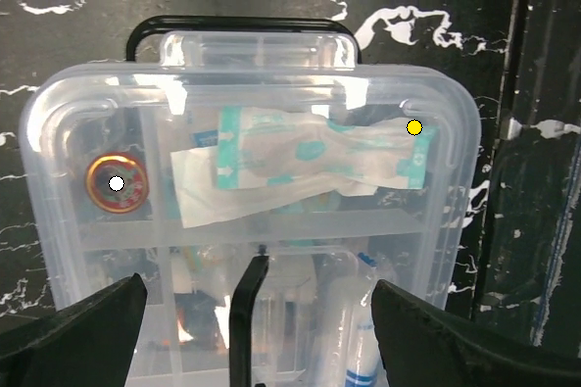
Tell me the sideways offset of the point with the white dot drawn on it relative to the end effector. 5.5 cm to the left
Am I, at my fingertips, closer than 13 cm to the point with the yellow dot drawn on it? yes
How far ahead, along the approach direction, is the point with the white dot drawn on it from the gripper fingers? 3.1 cm
